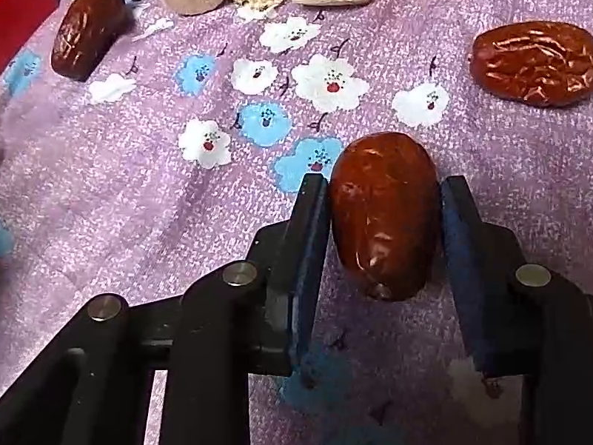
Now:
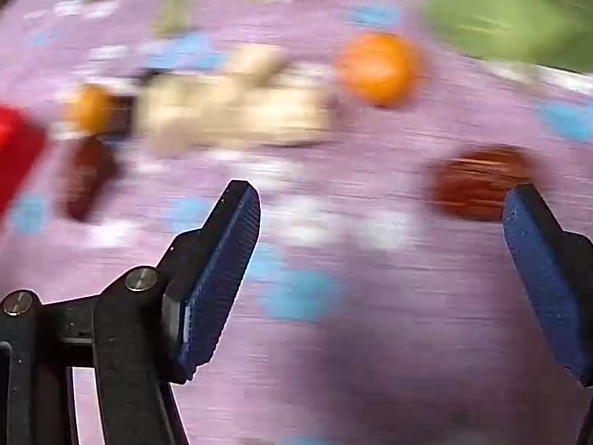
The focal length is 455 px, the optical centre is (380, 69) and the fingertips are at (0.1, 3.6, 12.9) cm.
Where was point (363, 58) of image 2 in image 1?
out of view
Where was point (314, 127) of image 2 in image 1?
out of view
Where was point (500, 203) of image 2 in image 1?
[556, 85]
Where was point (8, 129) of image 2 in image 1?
out of view
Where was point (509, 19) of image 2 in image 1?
out of view
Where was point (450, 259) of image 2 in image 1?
[494, 141]
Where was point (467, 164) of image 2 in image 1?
[524, 35]
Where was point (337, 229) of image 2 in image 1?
[370, 97]
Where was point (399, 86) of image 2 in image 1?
out of view
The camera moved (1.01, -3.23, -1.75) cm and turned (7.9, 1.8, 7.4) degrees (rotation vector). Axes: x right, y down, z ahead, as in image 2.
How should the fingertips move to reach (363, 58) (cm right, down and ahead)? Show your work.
Match in image 1: out of view, so can't triangulate
Estimated depth ≈ 21.1 cm
Right of the camera = (x - centre x) * depth / focal length = (363 - 380) * 21.1 / 455 = -0.8 cm
Down from the camera = (y - centre y) * depth / focal length = (58 - 69) * 21.1 / 455 = -0.5 cm
Offset = (right, down, depth) - fingertips = (-0.8, -0.5, 21.1) - (0.1, 3.6, 12.9) = (-0.9, -4.1, 8.2) cm
Between the fingers? no
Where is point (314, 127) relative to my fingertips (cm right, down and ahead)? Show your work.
Match in image 1: out of view, so can't triangulate
Estimated depth ≈ 19.9 cm
Right of the camera = (x - centre x) * depth / focal length = (314 - 380) * 19.9 / 455 = -2.9 cm
Down from the camera = (y - centre y) * depth / focal length = (127 - 69) * 19.9 / 455 = 2.5 cm
Offset = (right, down, depth) - fingertips = (-2.9, 2.5, 19.9) - (0.1, 3.6, 12.9) = (-3.0, -1.1, 7.0) cm
Between the fingers? no
